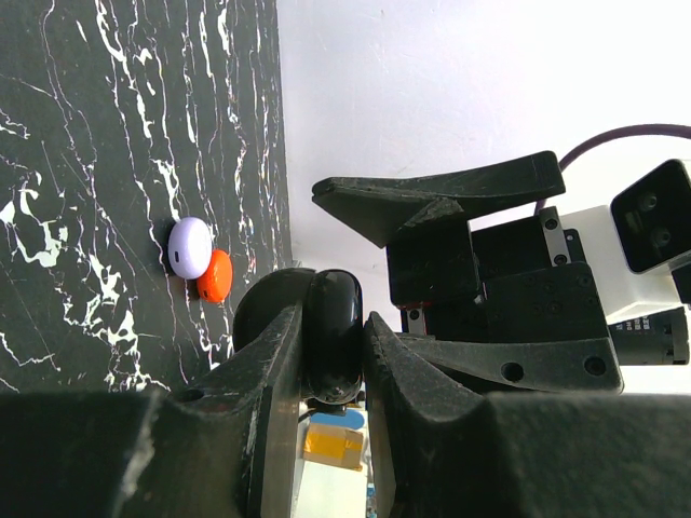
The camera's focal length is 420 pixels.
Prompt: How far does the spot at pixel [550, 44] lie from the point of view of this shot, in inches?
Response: 24.5 in.

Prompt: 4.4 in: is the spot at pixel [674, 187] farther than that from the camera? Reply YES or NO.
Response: YES.

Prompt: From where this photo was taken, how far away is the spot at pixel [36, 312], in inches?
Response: 7.8 in.

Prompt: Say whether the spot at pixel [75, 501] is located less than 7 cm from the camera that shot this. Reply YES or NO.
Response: YES.

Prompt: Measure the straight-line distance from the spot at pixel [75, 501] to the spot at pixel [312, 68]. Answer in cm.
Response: 72.6 cm.

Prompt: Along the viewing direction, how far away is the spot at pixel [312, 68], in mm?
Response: 677 mm.

